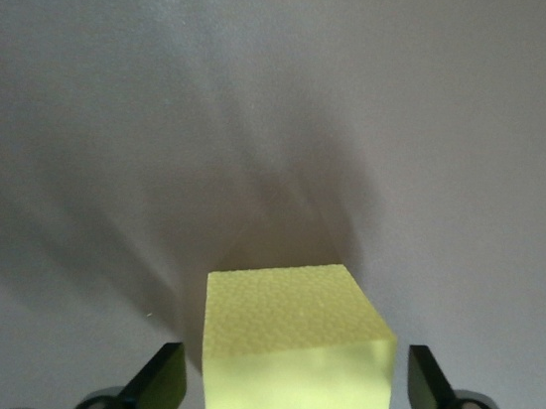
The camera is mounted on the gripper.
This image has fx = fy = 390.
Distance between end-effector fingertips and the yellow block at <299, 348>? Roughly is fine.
It measures 0.06 meters.
